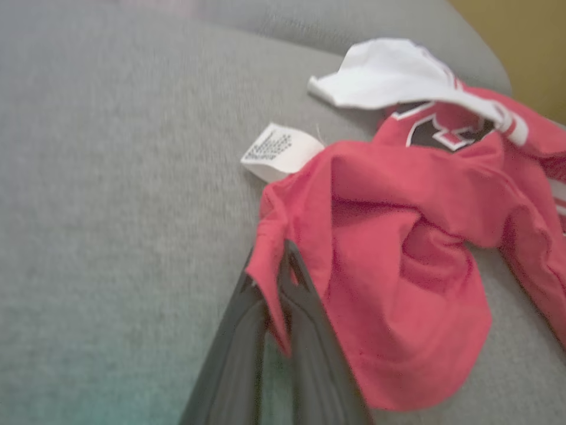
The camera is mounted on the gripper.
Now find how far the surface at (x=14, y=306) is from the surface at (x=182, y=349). About 5.2 cm.
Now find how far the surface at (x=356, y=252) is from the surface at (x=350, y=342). About 3.1 cm.
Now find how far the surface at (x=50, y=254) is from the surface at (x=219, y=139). About 8.6 cm.
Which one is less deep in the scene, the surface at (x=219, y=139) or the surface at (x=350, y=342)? The surface at (x=350, y=342).
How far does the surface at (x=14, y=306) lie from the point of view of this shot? About 8.1 cm.
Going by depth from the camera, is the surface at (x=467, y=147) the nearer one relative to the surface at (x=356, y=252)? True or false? False.
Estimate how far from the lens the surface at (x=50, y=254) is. About 9.1 cm.
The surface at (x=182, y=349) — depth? About 8.9 cm.
